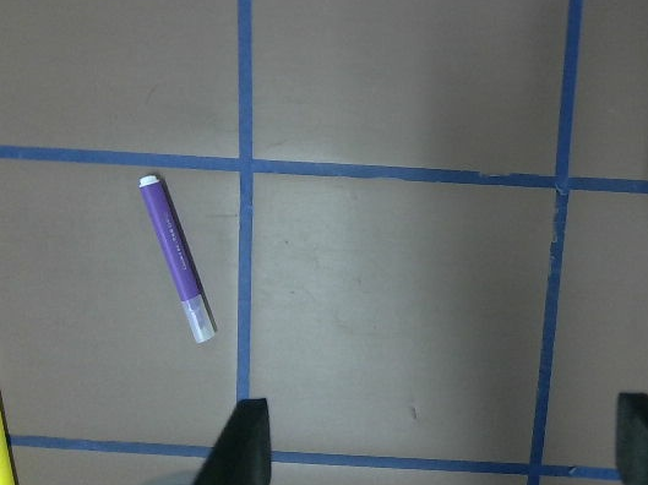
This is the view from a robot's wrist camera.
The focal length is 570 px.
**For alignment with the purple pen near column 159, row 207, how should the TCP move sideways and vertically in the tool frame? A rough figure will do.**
Left 19 centimeters; up 2 centimeters

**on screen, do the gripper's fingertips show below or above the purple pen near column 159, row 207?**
Below

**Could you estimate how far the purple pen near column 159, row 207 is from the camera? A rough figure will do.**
43 centimeters

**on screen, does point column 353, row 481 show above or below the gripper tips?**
Below

